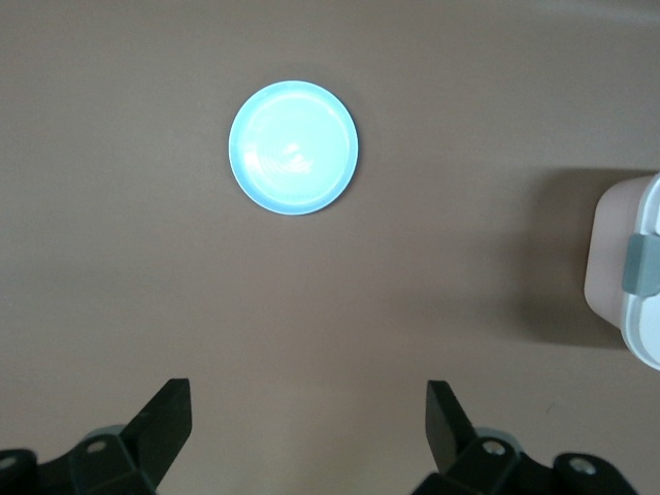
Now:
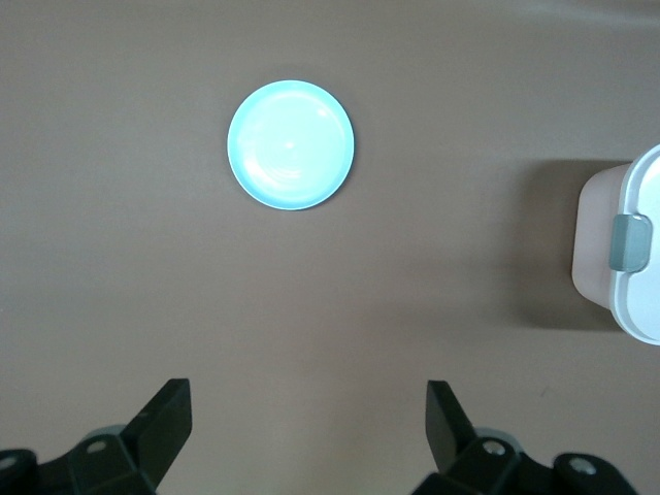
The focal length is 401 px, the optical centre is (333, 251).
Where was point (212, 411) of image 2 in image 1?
[212, 412]
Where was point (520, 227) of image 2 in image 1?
[531, 238]
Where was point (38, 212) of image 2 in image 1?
[44, 211]
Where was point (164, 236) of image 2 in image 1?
[166, 237]
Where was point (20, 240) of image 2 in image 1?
[27, 238]
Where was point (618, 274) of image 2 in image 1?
[631, 297]
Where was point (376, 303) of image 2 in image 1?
[378, 311]
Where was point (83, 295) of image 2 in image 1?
[87, 293]
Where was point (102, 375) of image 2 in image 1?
[106, 372]
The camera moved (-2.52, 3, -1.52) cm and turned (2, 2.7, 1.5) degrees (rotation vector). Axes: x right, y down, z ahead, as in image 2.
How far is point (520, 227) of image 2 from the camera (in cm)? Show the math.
Same point in image 1: (531, 238)
Lens distortion: small
Without the rotation = (531, 238) rotated by (-2, -2.7, -1.5) degrees = (508, 247)
Disparity in y = 247 - 227 = 20 px
Pixels from centre = 247 - 251 = -4 px
Depth = (focal length * move down - pixels from centre * move ahead) / disparity = (401 * 3 - (-4) * (-1.52)) / 20 = (1203 - 6.08) / 20 = 1196.92 / 20 = 59.8 cm
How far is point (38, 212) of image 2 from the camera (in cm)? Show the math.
Same point in image 1: (44, 211)
Lens distortion: small
Without the rotation = (44, 211) rotated by (-2, -2.7, -1.5) degrees = (14, 232)
Disparity in x = 14 - 38 = -24 px
Pixels from centre = 14 - 333 = -319 px
Depth = (focal length * move right - pixels from centre * move ahead) / disparity = (401 * (-2.52) - (-319) * (-1.52)) / (-24) = (-1010.52 - 484.88) / (-24) = -1495.4 / (-24) = 62.3 cm
